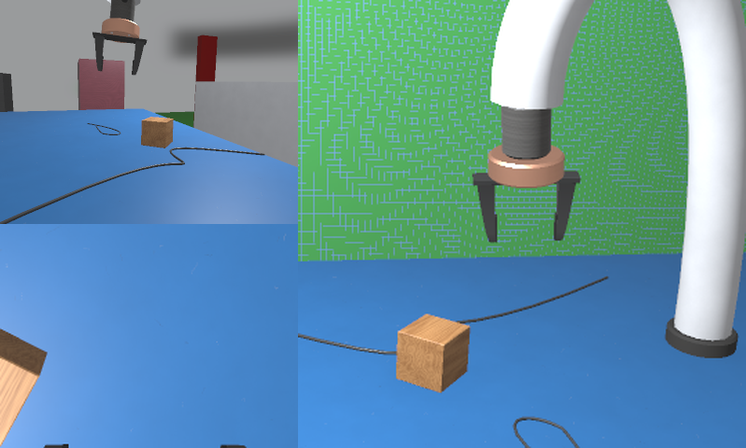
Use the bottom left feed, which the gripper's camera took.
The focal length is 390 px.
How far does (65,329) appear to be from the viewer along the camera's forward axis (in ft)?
0.98

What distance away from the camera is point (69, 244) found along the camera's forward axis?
0.28m

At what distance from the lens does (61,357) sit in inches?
11.98

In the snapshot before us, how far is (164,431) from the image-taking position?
33.4cm

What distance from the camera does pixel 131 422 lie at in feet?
1.07
